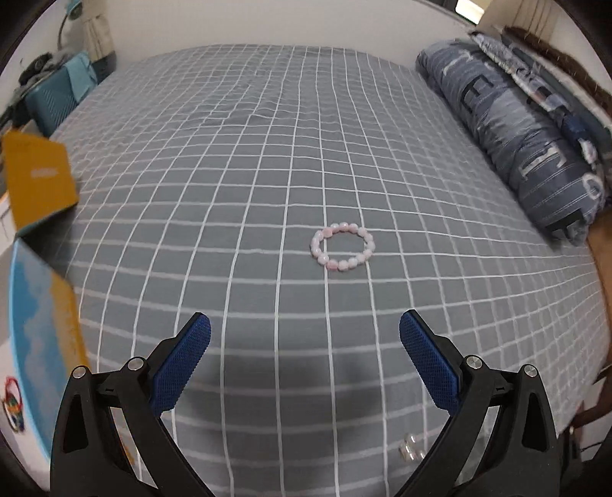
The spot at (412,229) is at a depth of 30.7 cm.
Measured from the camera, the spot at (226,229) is 27.0 cm away.
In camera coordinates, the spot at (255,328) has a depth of 21.1 cm.
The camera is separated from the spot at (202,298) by 22.0 cm.
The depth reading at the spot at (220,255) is 24.9 cm.
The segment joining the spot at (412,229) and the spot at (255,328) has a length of 24.5 cm.
